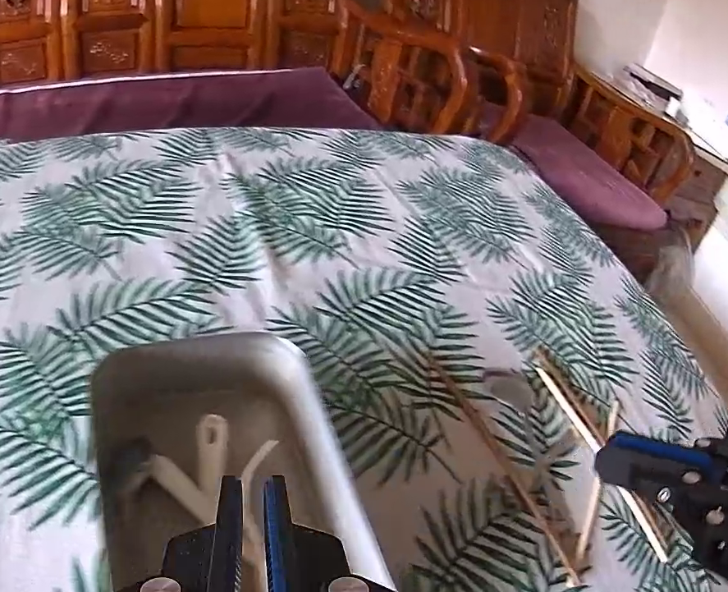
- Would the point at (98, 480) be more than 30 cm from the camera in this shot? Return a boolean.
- False
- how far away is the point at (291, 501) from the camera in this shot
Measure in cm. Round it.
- 27 cm.
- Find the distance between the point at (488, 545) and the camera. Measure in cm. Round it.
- 28 cm.
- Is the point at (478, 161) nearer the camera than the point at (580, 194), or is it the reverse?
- The point at (478, 161).
